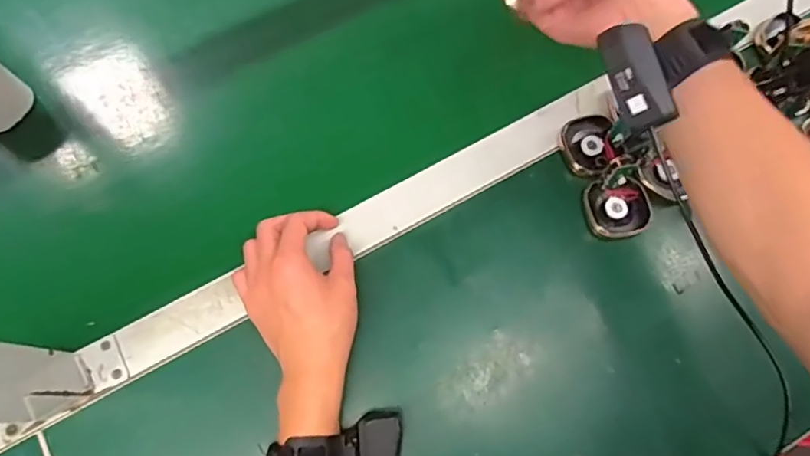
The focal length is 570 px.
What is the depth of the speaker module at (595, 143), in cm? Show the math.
Edge pixels: (559, 148), (624, 149)
True size ≈ 5.6 cm
Size in the image = √((624 - 559)² + (149 - 148)²) = 65 px
Distance = focal length × true size / size in the image = 570 × 5.6 / 65 = 49.1 cm
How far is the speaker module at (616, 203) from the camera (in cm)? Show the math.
Edge pixels: (582, 207), (651, 207)
True size ≈ 5.7 cm
Size in the image = 651 - 582 = 69 px
Distance = focal length × true size / size in the image = 570 × 5.7 / 69 = 47.1 cm
